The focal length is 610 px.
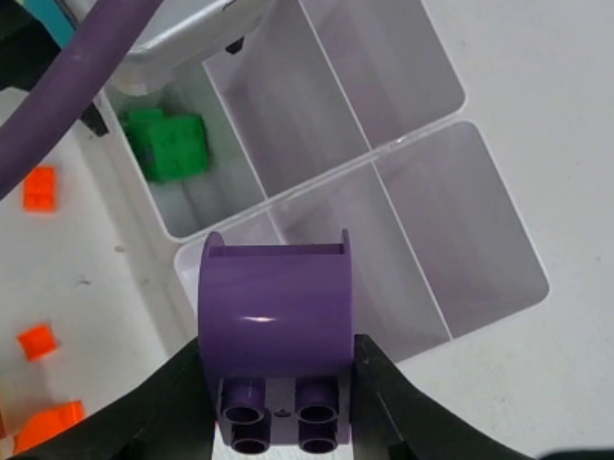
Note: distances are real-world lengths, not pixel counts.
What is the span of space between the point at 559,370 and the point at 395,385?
1.214 feet

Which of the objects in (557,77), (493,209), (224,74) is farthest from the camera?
(557,77)

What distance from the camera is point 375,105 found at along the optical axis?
0.355 m

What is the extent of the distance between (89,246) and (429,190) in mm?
197

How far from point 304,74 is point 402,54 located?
0.169ft

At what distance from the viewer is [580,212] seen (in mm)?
465

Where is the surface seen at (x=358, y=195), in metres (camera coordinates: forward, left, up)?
(0.312, -0.026, 0.017)

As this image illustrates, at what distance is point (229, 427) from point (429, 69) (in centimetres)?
22.4

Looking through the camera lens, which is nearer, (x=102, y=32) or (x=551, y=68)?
(x=102, y=32)

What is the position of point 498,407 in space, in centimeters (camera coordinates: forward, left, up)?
(40.7, -13.1, -12.1)

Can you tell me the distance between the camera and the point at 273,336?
0.125 meters

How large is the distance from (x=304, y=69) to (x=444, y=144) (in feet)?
0.265

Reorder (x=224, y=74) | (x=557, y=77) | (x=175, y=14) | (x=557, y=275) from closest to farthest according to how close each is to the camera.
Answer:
(x=175, y=14)
(x=224, y=74)
(x=557, y=275)
(x=557, y=77)

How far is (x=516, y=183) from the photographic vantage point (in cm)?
45.3

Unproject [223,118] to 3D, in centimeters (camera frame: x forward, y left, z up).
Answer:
(30.5, 4.1, 5.5)

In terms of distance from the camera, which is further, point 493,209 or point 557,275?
point 557,275

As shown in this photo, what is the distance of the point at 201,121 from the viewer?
33.1 cm

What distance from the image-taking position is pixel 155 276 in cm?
36.0

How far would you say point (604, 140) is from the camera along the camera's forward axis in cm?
48.8

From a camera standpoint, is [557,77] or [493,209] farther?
[557,77]

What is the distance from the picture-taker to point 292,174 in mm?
383

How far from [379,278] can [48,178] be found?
194 mm

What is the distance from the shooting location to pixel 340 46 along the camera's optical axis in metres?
0.364
